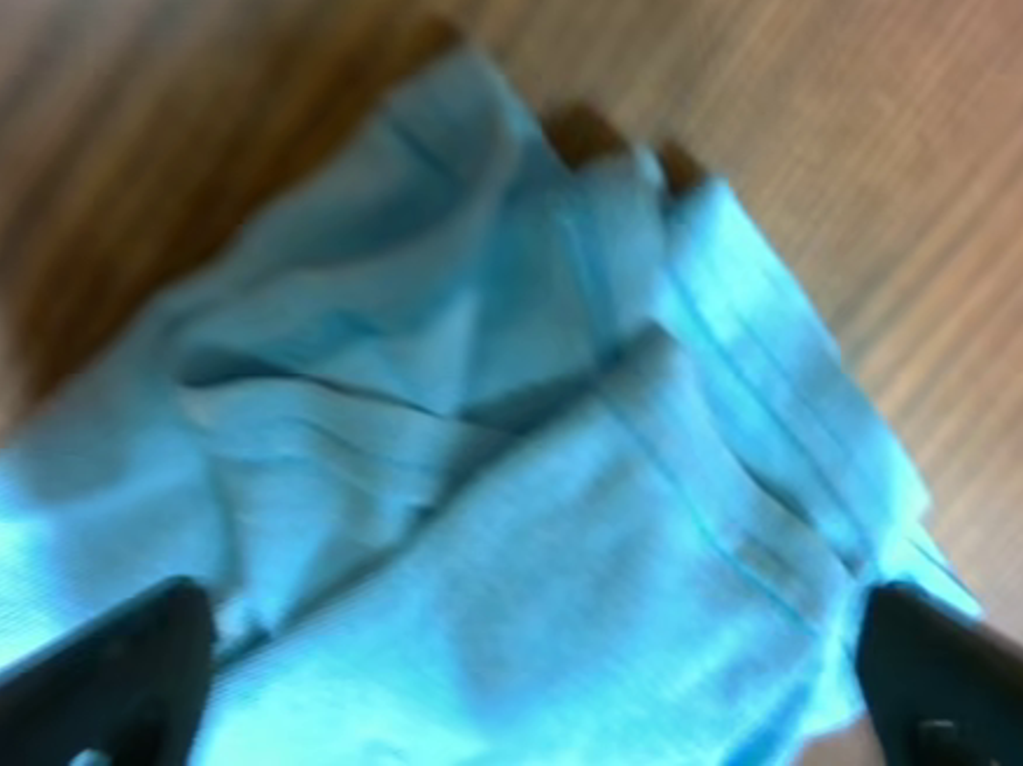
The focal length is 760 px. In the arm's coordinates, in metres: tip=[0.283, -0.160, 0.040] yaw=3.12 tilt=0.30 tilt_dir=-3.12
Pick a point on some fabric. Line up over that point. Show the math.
Fabric: pixel (498, 442)
Where the gripper would land: (469, 461)
Gap right in the picture: about 0.006 m
Gap up in the picture: about 0.002 m
Picture right, in the arm's axes = (cos(yaw), sin(yaw)) = (cos(3.12), sin(3.12)) = (-1.000, 0.022)
Picture up, in the arm's axes = (-sin(yaw), cos(yaw)) = (-0.022, -1.000)
Move = gap right * picture right + gap up * picture up = 0.006 * (-1.000, 0.022) + 0.002 * (-0.022, -1.000) = (-0.006, -0.002) m
New position = tip + move = (0.283, -0.160) + (-0.006, -0.002) = (0.277, -0.162) m
Length of the move = sqrt((-0.006)^2 + (-0.002)^2) = 0.006 m
Lined up already (within 0.02 m)? 0.006 < 0.02, so yes
